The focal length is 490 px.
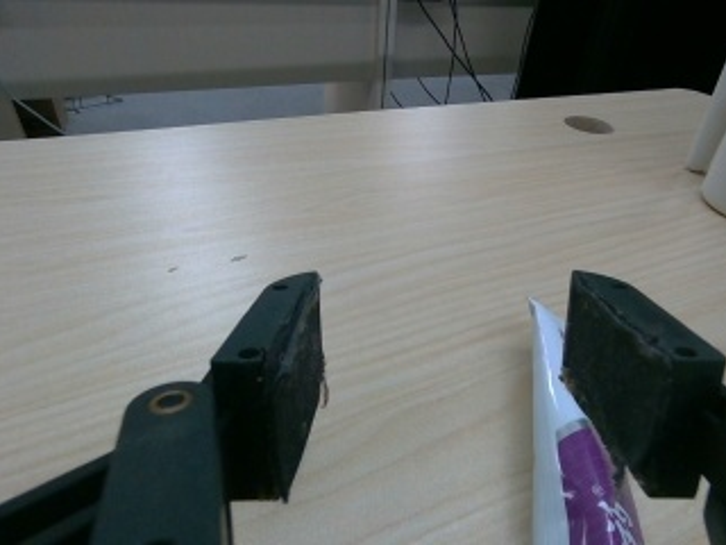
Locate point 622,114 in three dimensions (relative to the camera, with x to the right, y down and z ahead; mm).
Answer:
(281, -171, 508)

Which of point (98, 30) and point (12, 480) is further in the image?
point (98, 30)

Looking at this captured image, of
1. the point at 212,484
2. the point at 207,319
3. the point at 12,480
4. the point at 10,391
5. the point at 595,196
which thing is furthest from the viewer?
the point at 595,196

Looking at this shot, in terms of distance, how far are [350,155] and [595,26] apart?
4.071 feet

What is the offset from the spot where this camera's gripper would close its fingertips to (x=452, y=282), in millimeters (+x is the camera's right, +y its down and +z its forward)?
(28, -2, 146)

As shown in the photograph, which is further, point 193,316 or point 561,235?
point 561,235

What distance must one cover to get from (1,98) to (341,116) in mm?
1279

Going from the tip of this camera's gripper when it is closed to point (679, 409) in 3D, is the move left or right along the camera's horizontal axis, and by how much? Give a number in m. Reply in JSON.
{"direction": "right", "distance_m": 0.027}

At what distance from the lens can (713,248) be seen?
0.29 meters

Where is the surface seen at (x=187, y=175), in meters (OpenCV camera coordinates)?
(-0.118, -0.065, 0.345)

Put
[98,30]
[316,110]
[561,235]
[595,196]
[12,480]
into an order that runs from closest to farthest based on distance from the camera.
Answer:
[12,480]
[561,235]
[595,196]
[98,30]
[316,110]

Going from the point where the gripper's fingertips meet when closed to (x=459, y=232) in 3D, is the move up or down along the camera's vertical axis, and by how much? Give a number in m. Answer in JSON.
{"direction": "up", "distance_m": 0.032}

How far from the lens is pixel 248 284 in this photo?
25.1 cm

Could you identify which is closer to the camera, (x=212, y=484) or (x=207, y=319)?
(x=212, y=484)

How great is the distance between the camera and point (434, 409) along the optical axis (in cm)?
19.2

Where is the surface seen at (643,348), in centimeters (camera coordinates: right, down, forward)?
(4.4, 1.2, 7.3)

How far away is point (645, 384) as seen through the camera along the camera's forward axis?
73mm

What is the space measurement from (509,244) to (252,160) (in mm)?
197

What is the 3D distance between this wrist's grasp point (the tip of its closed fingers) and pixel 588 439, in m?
0.08

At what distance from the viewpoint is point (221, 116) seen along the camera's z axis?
223.0cm

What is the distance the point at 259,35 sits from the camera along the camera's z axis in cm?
144.9

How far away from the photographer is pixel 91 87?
137.7 centimetres

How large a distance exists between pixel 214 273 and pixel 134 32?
135.1 cm

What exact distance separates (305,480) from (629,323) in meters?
0.13

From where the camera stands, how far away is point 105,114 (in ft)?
7.16

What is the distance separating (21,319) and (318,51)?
149.2cm

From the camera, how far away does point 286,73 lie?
1.54m
